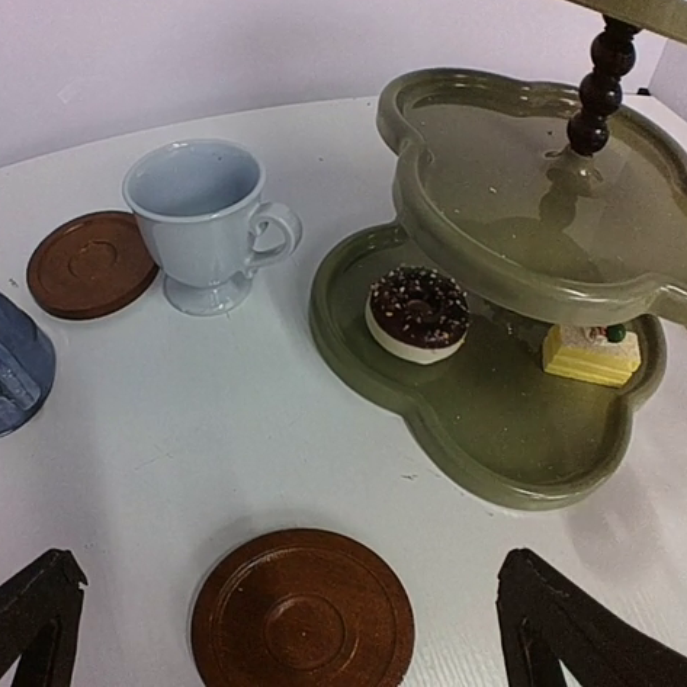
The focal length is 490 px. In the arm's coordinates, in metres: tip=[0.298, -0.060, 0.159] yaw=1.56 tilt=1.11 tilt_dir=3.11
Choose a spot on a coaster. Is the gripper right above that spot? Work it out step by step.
Coaster: pixel (304, 607)
Spot straight below the gripper: (281, 630)
Gap right in the image ≈ 0.012 m
Gap up in the image ≈ 0.012 m
Image right, in the arm's axes = (cos(yaw), sin(yaw)) = (cos(1.56), sin(1.56)) = (0.011, 1.000)
Image up, in the arm's axes = (-sin(yaw), cos(yaw)) = (-1.000, 0.011)
Move = gap right * image right + gap up * image up = 0.012 * (0.011, 1.000) + 0.012 * (-1.000, 0.011) = (-0.012, 0.012) m
Goal = tip + move = (0.298, -0.060) + (-0.012, 0.012) = (0.286, -0.048) m
Distance to move = sqrt((-0.012)^2 + 0.012^2) = 0.017 m
Lined up (within 0.02 m)? 0.017 < 0.02, so yes
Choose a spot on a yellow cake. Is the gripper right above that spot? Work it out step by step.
Yellow cake: pixel (583, 353)
Spot straight below the gripper: (281, 630)
Gap right in the image ≈ 0.197 m
Gap up in the image ≈ 0.151 m
Image right, in the arm's axes = (cos(yaw), sin(yaw)) = (cos(1.56), sin(1.56)) = (0.011, 1.000)
Image up, in the arm's axes = (-sin(yaw), cos(yaw)) = (-1.000, 0.011)
Move = gap right * image right + gap up * image up = 0.197 * (0.011, 1.000) + 0.151 * (-1.000, 0.011) = (-0.149, 0.199) m
Goal = tip + move = (0.298, -0.060) + (-0.149, 0.199) = (0.149, 0.139) m
Distance to move = sqrt((-0.149)^2 + 0.199^2) = 0.249 m
Lined up (within 0.02 m)? 0.249 >= 0.02, so no
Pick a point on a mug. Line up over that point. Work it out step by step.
Mug: pixel (192, 192)
Spot straight below the gripper: (281, 630)
Gap right in the image ≈ -0.064 m
Gap up in the image ≈ 0.257 m
Image right, in the arm's axes = (cos(yaw), sin(yaw)) = (cos(1.56), sin(1.56)) = (0.011, 1.000)
Image up, in the arm's axes = (-sin(yaw), cos(yaw)) = (-1.000, 0.011)
Move = gap right * image right + gap up * image up = -0.064 * (0.011, 1.000) + 0.257 * (-1.000, 0.011) = (-0.258, -0.061) m
Goal = tip + move = (0.298, -0.060) + (-0.258, -0.061) = (0.040, -0.121) m
Distance to move = sqrt((-0.258)^2 + (-0.061)^2) = 0.265 m
Lined up already (within 0.02 m)? 0.265 >= 0.02, so no
